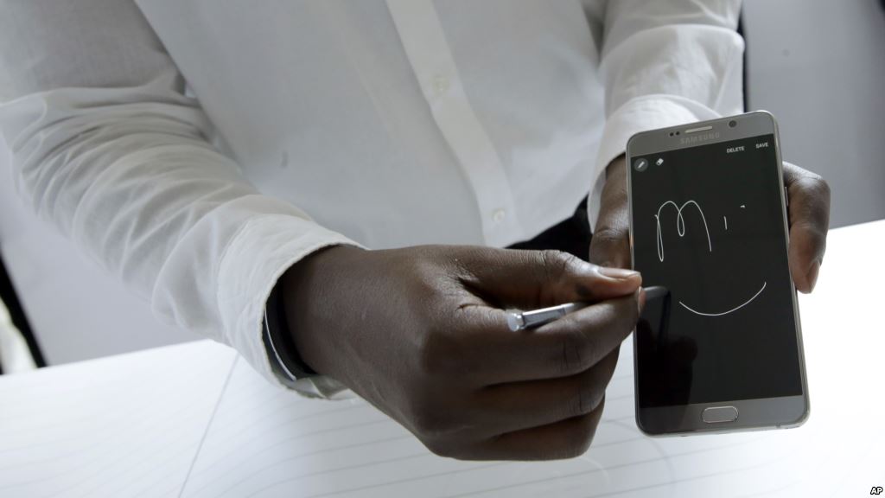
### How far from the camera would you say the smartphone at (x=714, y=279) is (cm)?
roughly 62.3 cm

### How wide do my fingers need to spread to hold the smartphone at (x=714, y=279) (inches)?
roughly 3.0 in

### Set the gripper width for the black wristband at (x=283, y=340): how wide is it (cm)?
roughly 1.4 cm

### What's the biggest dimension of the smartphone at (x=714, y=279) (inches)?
roughly 6.3 in

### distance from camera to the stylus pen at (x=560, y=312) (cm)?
roughly 52.9 cm

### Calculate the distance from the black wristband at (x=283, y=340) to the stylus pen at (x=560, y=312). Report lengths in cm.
roughly 15.3 cm

